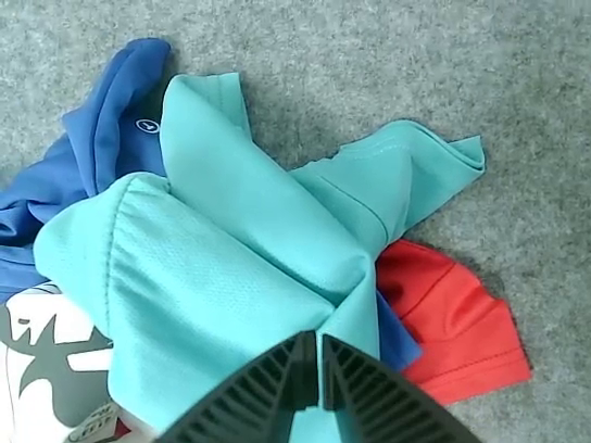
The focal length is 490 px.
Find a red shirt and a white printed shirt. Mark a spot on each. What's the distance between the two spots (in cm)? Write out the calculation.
Red shirt: at (456, 330), depth ≈ 25.0 cm
White printed shirt: at (49, 381), depth ≈ 18.2 cm
Gap across the image ≈ 16.6 cm
Depth gap = 25.0 - 18.2 = 6.8 cm
Distance = √(gap across the image² + depth gap²) = √(16.6² + 6.8²) = 17.9 cm
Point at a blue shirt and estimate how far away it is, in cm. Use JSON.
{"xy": [98, 141], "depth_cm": 23.5}
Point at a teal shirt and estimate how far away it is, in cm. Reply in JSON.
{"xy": [216, 261], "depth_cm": 16.9}
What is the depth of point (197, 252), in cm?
16.7
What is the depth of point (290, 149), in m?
0.278
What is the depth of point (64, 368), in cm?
18.2
